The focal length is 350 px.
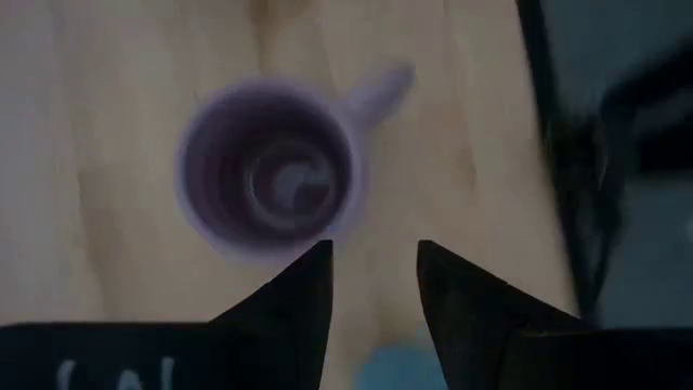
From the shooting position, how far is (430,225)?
0.258 m

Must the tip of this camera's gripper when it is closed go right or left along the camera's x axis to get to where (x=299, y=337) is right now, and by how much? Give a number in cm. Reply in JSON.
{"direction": "left", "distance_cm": 1.9}

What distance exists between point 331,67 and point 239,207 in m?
0.132

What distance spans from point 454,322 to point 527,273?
8.60 inches

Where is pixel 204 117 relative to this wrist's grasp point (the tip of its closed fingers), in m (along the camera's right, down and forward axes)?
(-0.071, -0.053, 0.037)

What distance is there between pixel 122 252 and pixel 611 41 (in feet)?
1.304

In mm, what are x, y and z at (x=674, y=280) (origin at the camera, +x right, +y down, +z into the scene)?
(254, 63, 271)

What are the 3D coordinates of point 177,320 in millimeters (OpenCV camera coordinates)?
(-120, 85, 243)

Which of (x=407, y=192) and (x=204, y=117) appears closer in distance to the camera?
(x=204, y=117)

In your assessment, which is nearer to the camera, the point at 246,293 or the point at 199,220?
the point at 199,220

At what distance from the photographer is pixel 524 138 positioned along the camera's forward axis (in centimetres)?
26.5

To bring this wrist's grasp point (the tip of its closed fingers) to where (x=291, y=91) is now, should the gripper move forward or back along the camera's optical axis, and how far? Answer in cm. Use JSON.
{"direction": "forward", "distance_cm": 4.2}

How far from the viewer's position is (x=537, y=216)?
265 mm

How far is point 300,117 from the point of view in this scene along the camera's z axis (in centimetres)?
17.2

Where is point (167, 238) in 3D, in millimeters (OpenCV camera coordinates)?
(-127, 28, 243)

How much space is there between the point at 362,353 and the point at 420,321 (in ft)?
0.159

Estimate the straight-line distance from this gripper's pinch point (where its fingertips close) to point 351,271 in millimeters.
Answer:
147

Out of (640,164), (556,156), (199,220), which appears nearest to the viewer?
(199,220)

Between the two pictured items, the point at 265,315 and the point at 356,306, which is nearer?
the point at 265,315

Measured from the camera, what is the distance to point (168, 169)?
0.244 m

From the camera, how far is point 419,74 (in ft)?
0.852

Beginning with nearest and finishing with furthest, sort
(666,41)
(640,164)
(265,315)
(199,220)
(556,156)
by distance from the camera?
(265,315)
(199,220)
(640,164)
(556,156)
(666,41)

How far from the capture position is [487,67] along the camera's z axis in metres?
0.264

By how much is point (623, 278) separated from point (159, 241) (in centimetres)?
34.5

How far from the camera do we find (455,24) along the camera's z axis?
26.3 cm

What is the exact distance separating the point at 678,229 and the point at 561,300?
4.29 inches

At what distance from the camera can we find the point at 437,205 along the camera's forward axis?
0.849 ft
